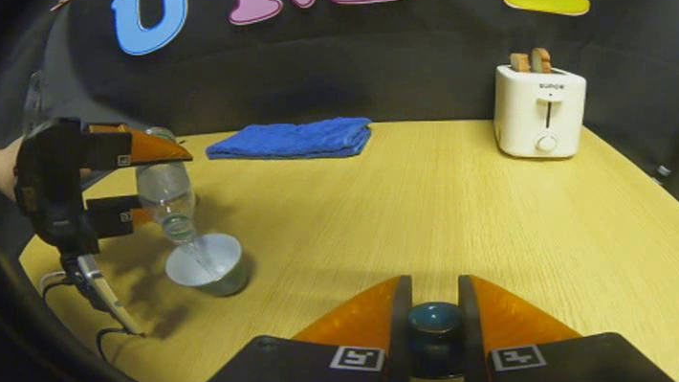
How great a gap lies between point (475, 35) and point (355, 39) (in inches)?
9.41

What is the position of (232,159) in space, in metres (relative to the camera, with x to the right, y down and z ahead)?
(-0.240, -0.072, 0.647)

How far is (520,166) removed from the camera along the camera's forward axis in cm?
40.5

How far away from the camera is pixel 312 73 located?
24.35 inches

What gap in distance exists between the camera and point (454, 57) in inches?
20.46

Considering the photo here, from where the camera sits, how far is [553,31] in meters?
0.402

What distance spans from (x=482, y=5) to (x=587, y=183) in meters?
0.410

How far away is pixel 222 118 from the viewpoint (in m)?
0.770

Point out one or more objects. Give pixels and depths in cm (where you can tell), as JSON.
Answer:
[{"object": "lid", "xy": [435, 328], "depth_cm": 10.2}, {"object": "bottle", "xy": [168, 198]}, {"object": "cup", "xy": [205, 264], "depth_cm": 28.4}]

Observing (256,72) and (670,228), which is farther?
(256,72)

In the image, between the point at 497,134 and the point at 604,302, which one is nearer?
the point at 604,302

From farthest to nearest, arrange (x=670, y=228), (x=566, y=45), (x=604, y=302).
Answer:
(x=566, y=45), (x=670, y=228), (x=604, y=302)

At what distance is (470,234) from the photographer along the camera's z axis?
29.7 centimetres

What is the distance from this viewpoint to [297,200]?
437 millimetres

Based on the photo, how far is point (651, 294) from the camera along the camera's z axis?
143mm

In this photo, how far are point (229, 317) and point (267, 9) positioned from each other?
60.3 cm

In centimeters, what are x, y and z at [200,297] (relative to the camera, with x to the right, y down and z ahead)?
(-15.6, 12.5, 28.4)

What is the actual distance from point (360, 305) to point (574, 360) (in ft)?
0.272
